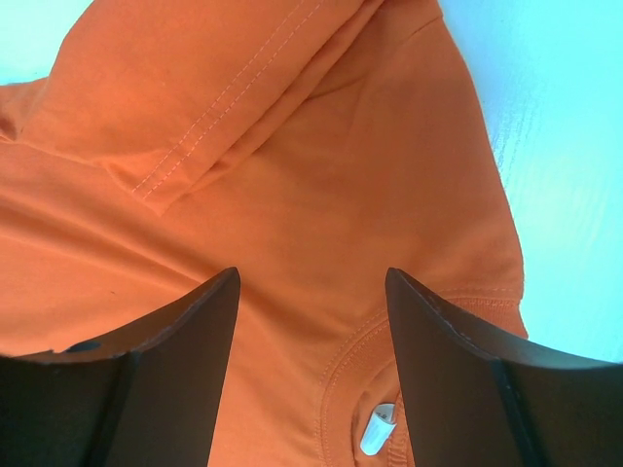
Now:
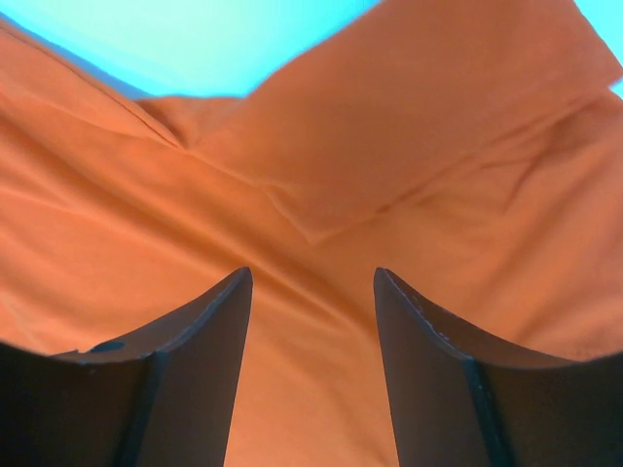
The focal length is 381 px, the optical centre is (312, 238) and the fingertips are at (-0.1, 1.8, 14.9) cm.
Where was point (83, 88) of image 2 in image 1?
out of view
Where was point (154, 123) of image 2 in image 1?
out of view
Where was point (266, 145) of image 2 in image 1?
[87, 120]
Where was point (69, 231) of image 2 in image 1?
out of view
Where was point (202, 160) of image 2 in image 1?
[34, 147]
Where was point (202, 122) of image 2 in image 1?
[26, 108]
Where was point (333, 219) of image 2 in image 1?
[169, 186]
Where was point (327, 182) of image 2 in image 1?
[156, 147]
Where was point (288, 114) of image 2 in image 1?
[97, 81]
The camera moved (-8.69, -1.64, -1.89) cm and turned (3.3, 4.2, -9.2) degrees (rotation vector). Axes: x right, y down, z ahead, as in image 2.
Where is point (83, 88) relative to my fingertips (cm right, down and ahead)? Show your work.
Match in image 1: out of view, so can't triangulate
Estimated depth ~ 21.0 cm
Right of the camera ~ -12.8 cm
Down from the camera ~ -8.4 cm
From the fingertips = (right, down, depth) - fingertips = (-12.8, -8.4, 21.0) - (-0.1, 1.8, 14.9) = (-12.7, -10.2, 6.1) cm
Would the fingertips close on that exact spot? no
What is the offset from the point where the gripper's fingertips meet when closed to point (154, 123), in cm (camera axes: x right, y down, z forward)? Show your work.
Match in image 1: out of view, so can't triangulate
Estimated depth ~ 19.9 cm
Right of the camera = (x - centre x) * depth / focal length = (154 - 312) * 19.9 / 381 = -8.3 cm
Down from the camera = (y - centre y) * depth / focal length = (123 - 238) * 19.9 / 381 = -6.0 cm
From the fingertips = (right, down, depth) - fingertips = (-8.3, -6.0, 19.9) - (-0.1, 1.8, 14.9) = (-8.2, -7.8, 5.0) cm
Would the fingertips close on that exact spot? no
